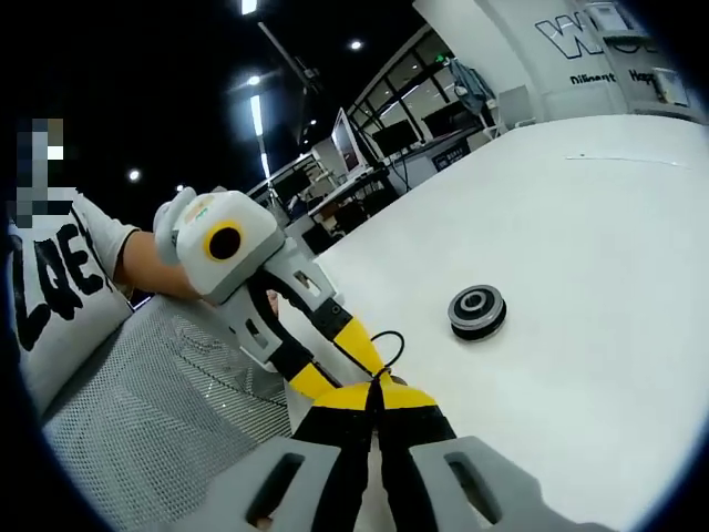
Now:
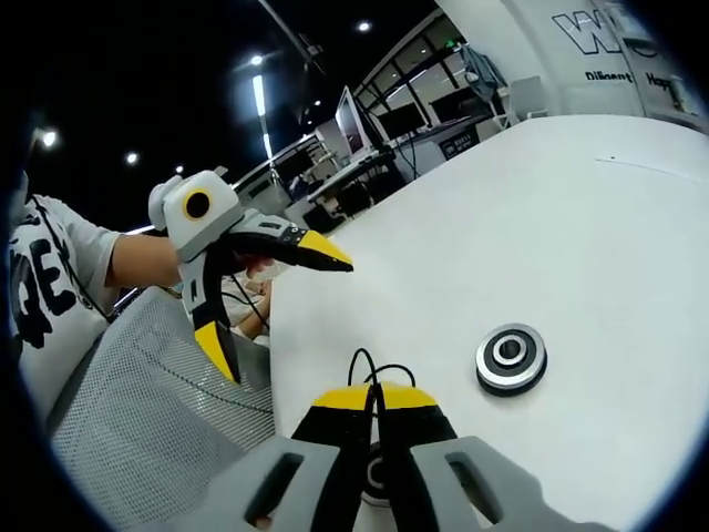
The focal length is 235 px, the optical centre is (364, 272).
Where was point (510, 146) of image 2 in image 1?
[493, 156]
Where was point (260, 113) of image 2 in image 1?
[258, 133]
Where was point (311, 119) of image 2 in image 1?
[308, 138]
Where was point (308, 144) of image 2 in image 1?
[305, 163]
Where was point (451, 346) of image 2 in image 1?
[432, 312]
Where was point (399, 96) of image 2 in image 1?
[392, 113]
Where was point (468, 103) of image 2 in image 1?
[458, 117]
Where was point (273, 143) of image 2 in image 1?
[270, 163]
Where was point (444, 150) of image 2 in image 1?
[437, 164]
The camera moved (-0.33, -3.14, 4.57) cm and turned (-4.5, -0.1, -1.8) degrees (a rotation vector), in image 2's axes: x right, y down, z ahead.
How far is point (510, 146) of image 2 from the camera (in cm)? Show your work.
Match in image 1: (493, 156)
Lens distortion: too large to triangulate
Estimated depth ≈ 45.7 cm
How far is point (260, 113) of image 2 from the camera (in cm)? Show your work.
Match in image 1: (258, 133)
Lens distortion: too large to triangulate
Estimated depth ≈ 266.3 cm
